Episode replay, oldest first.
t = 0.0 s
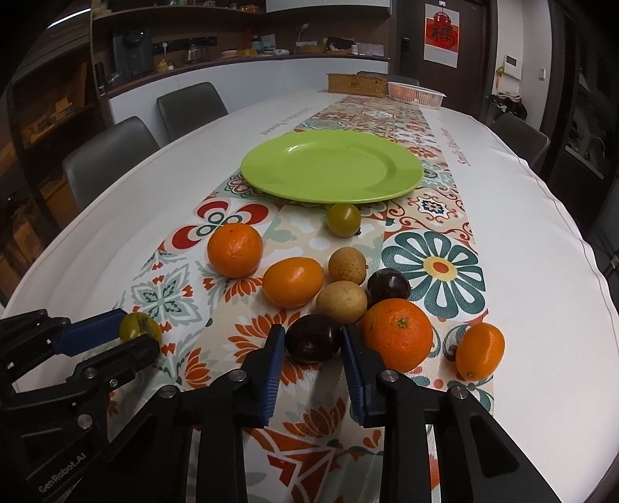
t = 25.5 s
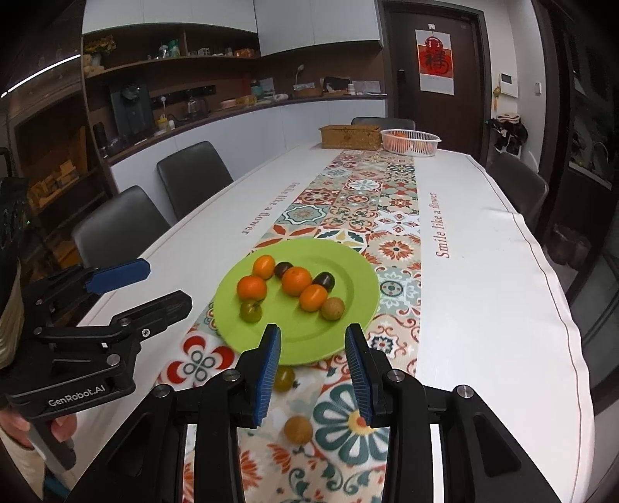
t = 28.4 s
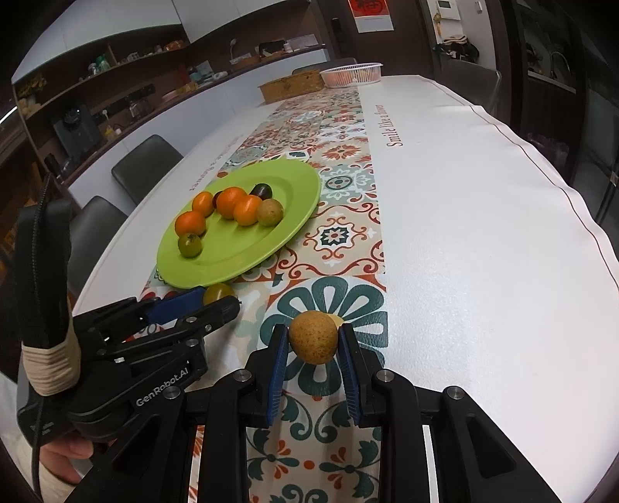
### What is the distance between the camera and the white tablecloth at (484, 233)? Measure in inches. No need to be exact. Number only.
7

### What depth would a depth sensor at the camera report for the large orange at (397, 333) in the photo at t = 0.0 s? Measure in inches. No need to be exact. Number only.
4

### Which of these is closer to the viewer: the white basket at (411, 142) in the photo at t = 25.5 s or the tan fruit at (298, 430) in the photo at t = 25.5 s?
tan fruit

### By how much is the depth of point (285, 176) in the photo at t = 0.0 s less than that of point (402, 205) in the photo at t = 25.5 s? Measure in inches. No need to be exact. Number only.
9

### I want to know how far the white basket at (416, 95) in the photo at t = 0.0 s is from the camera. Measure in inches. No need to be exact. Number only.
28

